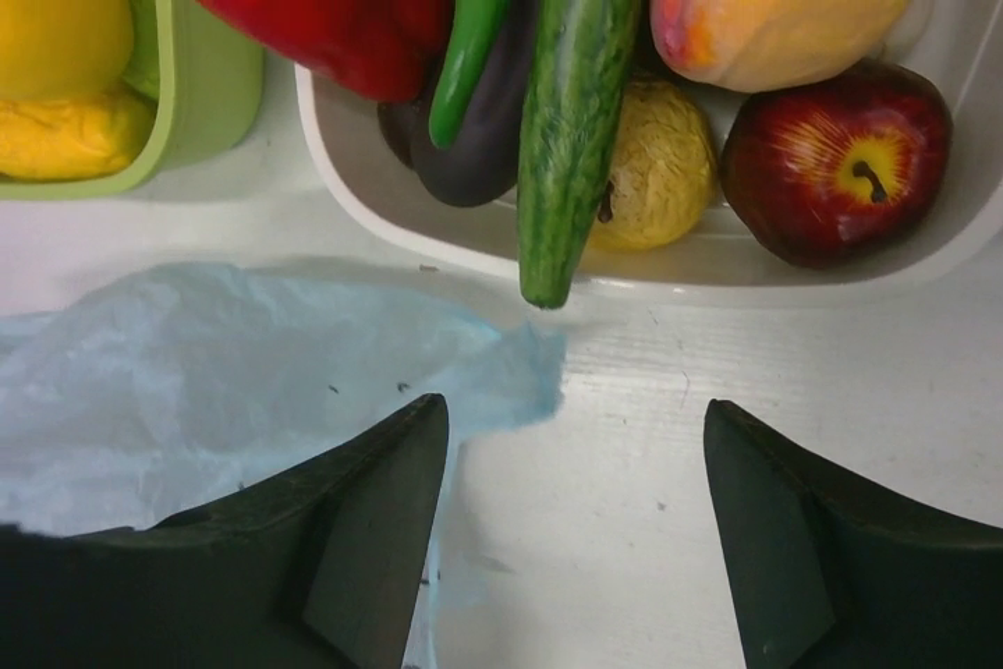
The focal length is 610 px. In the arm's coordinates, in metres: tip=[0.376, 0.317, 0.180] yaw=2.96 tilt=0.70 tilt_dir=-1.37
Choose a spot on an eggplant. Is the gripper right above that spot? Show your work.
Eggplant: at (465, 170)
Spot straight below the gripper: (678, 296)
Gap right in the image ≈ -0.066 m
Gap up in the image ≈ 0.059 m
Image right, in the arm's axes = (cos(yaw), sin(yaw)) = (cos(2.96), sin(2.96)) = (-0.984, 0.181)
Image up, in the arm's axes = (-sin(yaw), cos(yaw)) = (-0.181, -0.984)
Move = gap right · image right + gap up · image up = -0.066 · (-0.984, 0.181) + 0.059 · (-0.181, -0.984) = (0.054, -0.070) m
Target = tip + move = (0.376, 0.317) + (0.054, -0.070) = (0.430, 0.247) m
Length of the move = √(0.054² + (-0.070)²) = 0.088 m
Lined up (within 0.02 m)? 0.088 ≥ 0.02, so no
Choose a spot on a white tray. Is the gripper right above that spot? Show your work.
White tray: at (998, 48)
Spot straight below the gripper: (678, 296)
Gap right in the image ≈ 0.114 m
Gap up in the image ≈ 0.100 m
Image right, in the arm's axes = (cos(yaw), sin(yaw)) = (cos(2.96), sin(2.96)) = (-0.984, 0.181)
Image up, in the arm's axes = (-sin(yaw), cos(yaw)) = (-0.181, -0.984)
Move = gap right · image right + gap up · image up = 0.114 · (-0.984, 0.181) + 0.100 · (-0.181, -0.984) = (-0.130, -0.078) m
Target = tip + move = (0.376, 0.317) + (-0.130, -0.078) = (0.246, 0.239) m
Length of the move = √((-0.130)² + (-0.078)²) = 0.152 m
Lined up (within 0.02 m)? 0.152 ≥ 0.02, so no
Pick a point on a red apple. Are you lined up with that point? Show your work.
Red apple: at (839, 142)
Spot straight below the gripper: (678, 296)
Gap right in the image ≈ 0.062 m
Gap up in the image ≈ 0.066 m
Image right, in the arm's axes = (cos(yaw), sin(yaw)) = (cos(2.96), sin(2.96)) = (-0.984, 0.181)
Image up, in the arm's axes = (-sin(yaw), cos(yaw)) = (-0.181, -0.984)
Move = gap right · image right + gap up · image up = 0.062 · (-0.984, 0.181) + 0.066 · (-0.181, -0.984) = (-0.073, -0.054) m
Target = tip + move = (0.376, 0.317) + (-0.073, -0.054) = (0.303, 0.263) m
Length of the move = √((-0.073)² + (-0.054)²) = 0.091 m
Lined up (within 0.02 m)? 0.091 ≥ 0.02, so no
